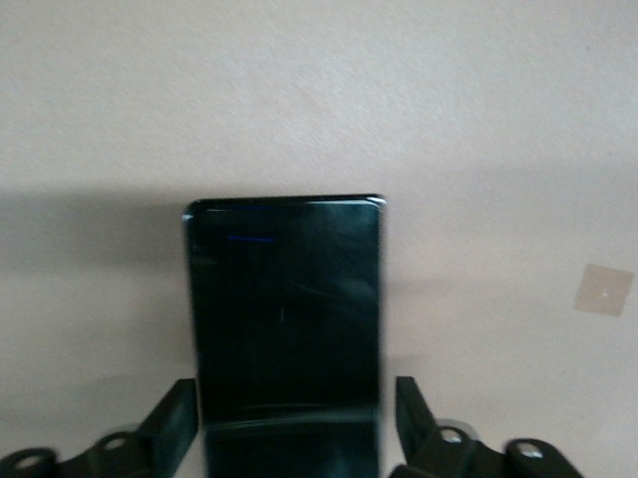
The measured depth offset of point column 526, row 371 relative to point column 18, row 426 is 3.7 centimeters.
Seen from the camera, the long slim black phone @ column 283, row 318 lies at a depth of 14.0 centimeters.
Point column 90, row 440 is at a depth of 16.2 centimeters.
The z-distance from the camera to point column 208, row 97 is 14.3 centimeters.
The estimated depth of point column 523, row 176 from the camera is 16.9 centimeters.
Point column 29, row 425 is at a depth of 15.6 centimeters.
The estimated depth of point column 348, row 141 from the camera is 15.3 centimeters.
